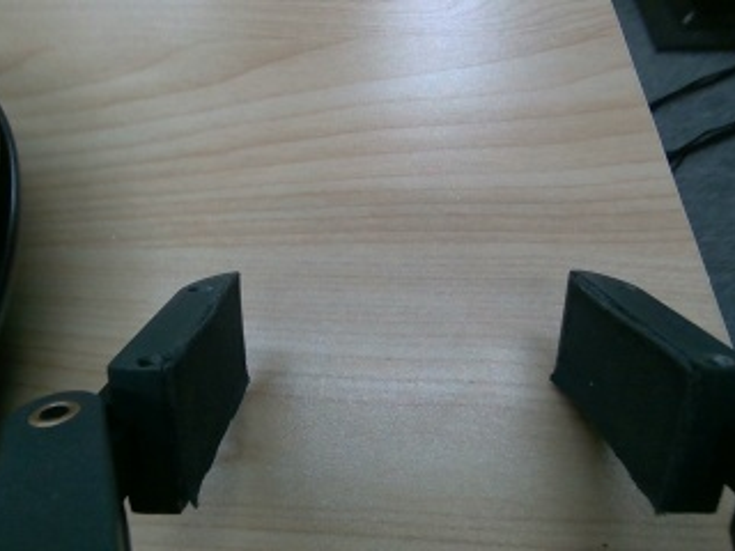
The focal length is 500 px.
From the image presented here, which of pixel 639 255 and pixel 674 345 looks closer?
pixel 674 345

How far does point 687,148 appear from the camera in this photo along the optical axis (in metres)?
1.00

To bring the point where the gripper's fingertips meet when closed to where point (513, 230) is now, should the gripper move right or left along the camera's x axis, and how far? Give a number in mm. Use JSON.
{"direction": "right", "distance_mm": 29}

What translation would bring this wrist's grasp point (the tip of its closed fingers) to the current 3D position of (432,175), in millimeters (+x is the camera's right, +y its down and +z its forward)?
(10, -34, 24)

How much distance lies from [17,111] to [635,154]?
18.9 cm

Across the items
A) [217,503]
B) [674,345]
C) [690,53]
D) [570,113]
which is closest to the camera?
[674,345]

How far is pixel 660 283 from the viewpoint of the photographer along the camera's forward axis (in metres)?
0.12

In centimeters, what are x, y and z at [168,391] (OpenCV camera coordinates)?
(-2.5, 1.5, 6.3)

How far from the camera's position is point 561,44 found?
0.16 m

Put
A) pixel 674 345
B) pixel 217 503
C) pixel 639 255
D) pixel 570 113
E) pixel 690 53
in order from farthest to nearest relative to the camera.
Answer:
pixel 690 53 → pixel 570 113 → pixel 639 255 → pixel 217 503 → pixel 674 345

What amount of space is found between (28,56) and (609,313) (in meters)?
0.20

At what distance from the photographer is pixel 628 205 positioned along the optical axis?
12.8 cm

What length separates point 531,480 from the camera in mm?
97

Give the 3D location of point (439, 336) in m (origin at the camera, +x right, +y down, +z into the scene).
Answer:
(0.016, 0.014, 0.113)

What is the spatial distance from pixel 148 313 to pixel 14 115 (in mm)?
95

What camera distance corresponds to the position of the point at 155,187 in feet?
0.46

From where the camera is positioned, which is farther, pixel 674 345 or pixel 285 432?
pixel 285 432

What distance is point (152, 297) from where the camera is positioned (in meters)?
0.12

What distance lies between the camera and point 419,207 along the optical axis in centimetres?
13.1

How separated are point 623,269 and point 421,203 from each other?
0.05m

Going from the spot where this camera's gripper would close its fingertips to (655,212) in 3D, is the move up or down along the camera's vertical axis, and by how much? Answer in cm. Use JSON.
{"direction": "up", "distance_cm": 2.2}

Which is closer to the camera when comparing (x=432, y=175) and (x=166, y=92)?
(x=432, y=175)

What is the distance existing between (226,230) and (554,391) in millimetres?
88

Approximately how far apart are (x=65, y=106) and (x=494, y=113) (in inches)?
5.36

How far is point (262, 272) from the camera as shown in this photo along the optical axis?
12.4cm

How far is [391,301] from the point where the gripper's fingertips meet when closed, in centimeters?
0.6

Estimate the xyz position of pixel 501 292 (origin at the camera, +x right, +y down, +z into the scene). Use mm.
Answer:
(31, 4, 117)
